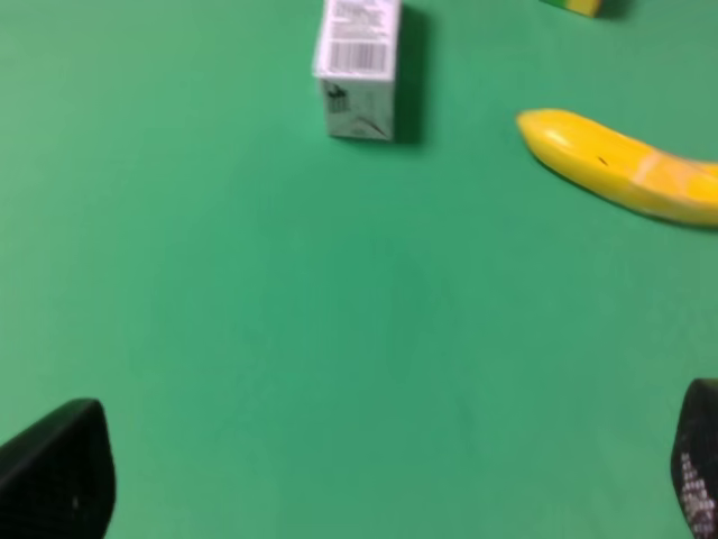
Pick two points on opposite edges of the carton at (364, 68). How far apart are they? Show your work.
True span ≈ 4.3 cm
Edge pixels: (317, 66), (396, 71)
Span in the image = √((396 - 317)² + (71 - 66)²) = 79 px
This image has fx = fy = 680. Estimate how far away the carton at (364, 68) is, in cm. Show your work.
Distance from the camera = focal length × true span / span in the image = 680 × 4.3 / 79 = 37.0 cm
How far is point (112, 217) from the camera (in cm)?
39.9
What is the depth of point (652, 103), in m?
0.434
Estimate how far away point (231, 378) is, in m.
0.367
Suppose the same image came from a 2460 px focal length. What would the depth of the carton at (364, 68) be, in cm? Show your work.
Distance from the camera = focal length × true span / span in the image = 2460 × 4.3 / 79 = 133.9 cm
